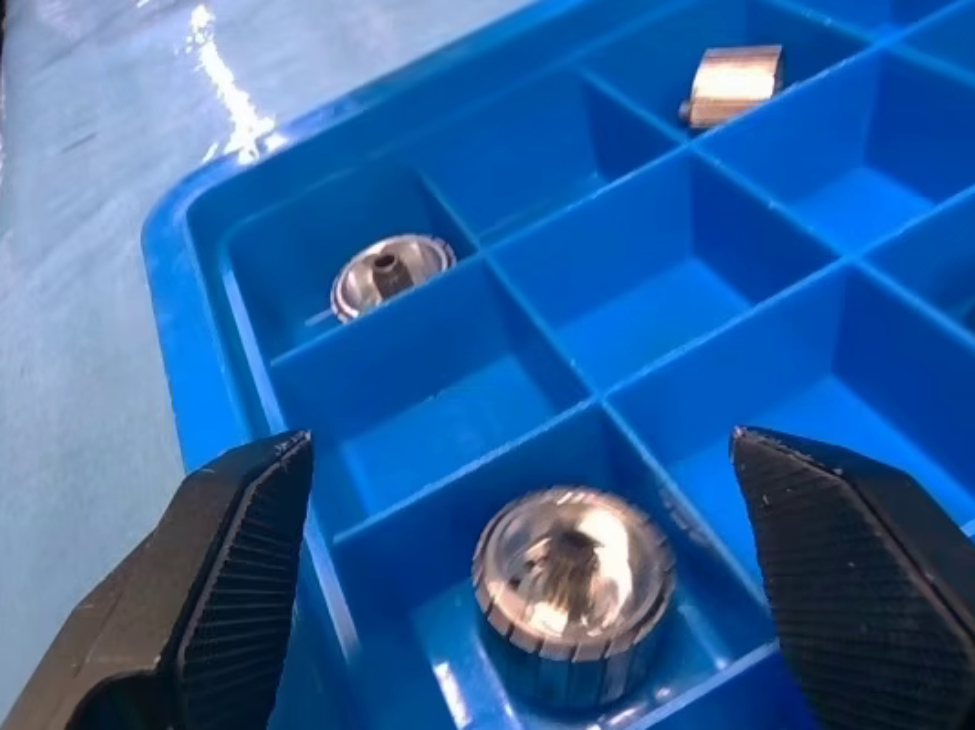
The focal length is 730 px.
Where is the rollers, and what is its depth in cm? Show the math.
Pixel: (574, 588)
Edge pixels: (525, 686), (608, 494)
Apparent size = √((608 - 525)² + (686 - 494)²) = 209 px
Physical size ≈ 3.7 cm
Distance = focal length × physical size / apparent size = 730 × 3.7 / 209 = 12.9 cm
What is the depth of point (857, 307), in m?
0.14
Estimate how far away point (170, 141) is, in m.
0.34
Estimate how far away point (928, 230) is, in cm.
14.1
